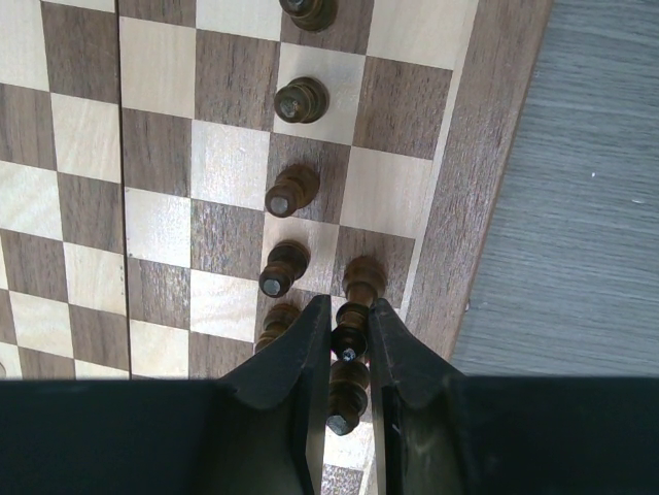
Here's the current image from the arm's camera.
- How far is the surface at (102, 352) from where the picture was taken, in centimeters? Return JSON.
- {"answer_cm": 21.6}
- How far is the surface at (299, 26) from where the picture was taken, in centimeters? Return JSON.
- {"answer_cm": 14.5}
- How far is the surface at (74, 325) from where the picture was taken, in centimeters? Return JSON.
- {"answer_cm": 21.3}
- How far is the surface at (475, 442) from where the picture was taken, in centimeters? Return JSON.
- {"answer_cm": 3.1}
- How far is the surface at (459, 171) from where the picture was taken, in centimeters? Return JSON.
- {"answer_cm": 15.8}
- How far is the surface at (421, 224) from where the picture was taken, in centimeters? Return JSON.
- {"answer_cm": 16.7}
